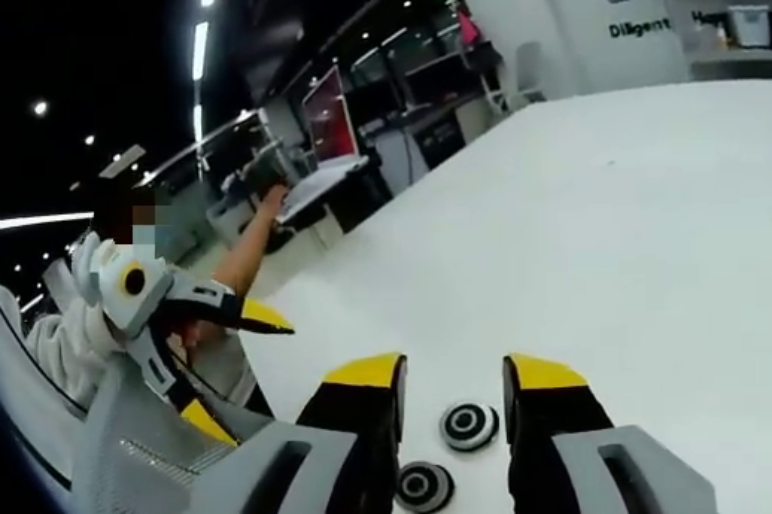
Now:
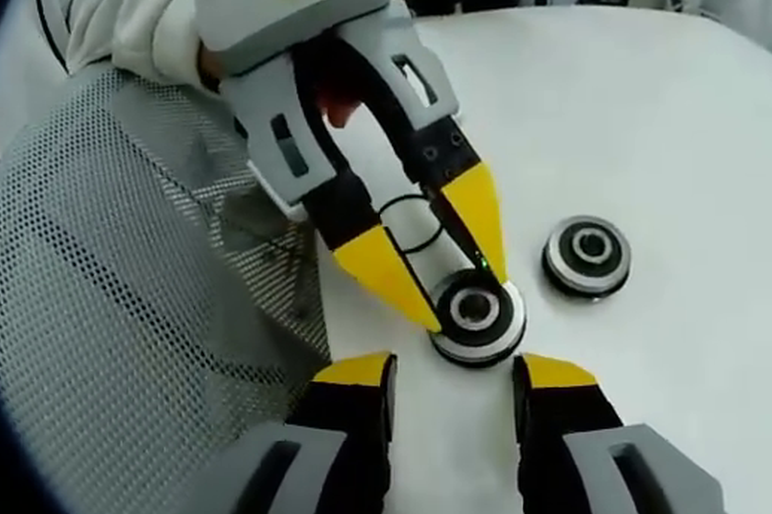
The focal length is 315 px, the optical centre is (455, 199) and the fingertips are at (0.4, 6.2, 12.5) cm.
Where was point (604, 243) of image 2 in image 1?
[470, 415]
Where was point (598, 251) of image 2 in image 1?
[469, 421]
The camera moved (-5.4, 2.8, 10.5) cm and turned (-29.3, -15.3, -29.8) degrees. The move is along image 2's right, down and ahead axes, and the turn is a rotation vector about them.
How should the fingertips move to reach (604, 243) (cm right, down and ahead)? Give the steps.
Same point in image 1: (470, 415)
Lens distortion: too large to triangulate
Depth by eye ≈ 13.4 cm
Right of the camera ≈ 6.9 cm
Down from the camera ≈ 2.0 cm
From the fingertips = (right, down, depth) - fingertips = (6.9, 2.0, 13.4) - (0.4, 6.2, 12.5) = (6.5, -4.2, 0.9) cm
Between the fingers? no
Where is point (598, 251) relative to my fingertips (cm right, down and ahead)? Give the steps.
Same point in image 1: (469, 421)
Lens distortion: too large to triangulate
Depth by eye ≈ 13.4 cm
Right of the camera ≈ 6.6 cm
Down from the camera ≈ 2.4 cm
From the fingertips = (right, down, depth) - fingertips = (6.6, 2.4, 13.4) - (0.4, 6.2, 12.5) = (6.2, -3.8, 0.9) cm
Between the fingers? no
